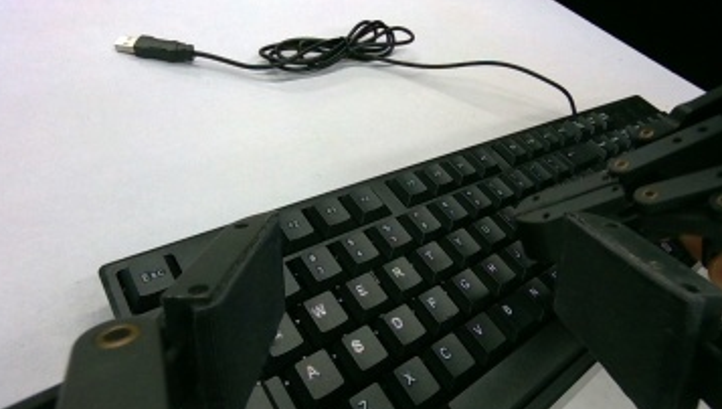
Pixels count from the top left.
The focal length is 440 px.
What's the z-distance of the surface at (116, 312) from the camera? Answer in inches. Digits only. 5.9
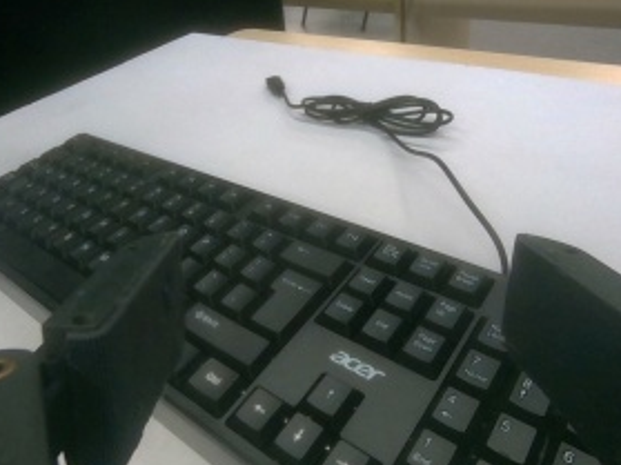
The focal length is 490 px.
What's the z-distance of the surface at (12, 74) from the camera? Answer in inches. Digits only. 23.0
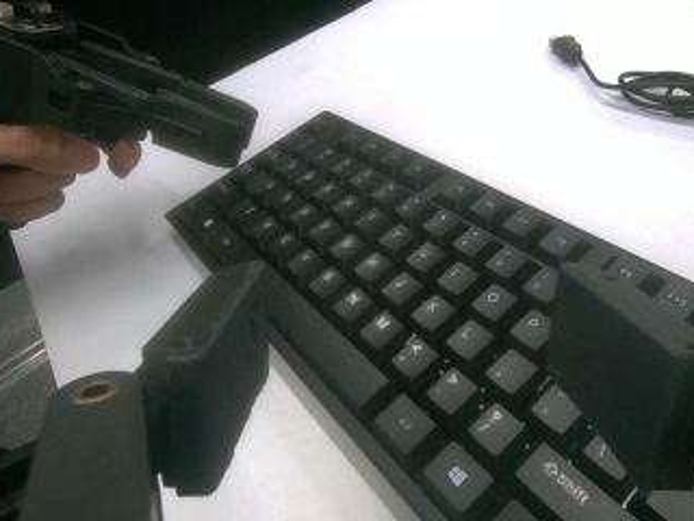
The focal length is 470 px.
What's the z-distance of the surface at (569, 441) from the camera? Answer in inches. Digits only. 5.6
